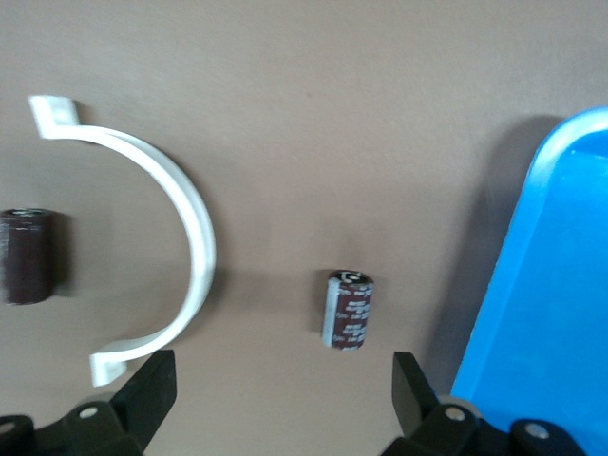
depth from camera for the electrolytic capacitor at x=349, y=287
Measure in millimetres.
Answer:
I'd say 229 mm.
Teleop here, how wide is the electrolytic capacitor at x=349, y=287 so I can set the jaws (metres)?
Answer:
0.027 m wide.
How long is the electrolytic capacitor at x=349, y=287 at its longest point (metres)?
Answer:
That's around 0.052 m.
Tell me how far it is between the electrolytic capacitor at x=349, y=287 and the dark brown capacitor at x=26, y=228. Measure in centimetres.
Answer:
21.4 cm or so.
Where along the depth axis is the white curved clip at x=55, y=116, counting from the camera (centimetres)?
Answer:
Looks like 22.5 cm.
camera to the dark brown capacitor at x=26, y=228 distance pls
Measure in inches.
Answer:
Its depth is about 9.4 in.
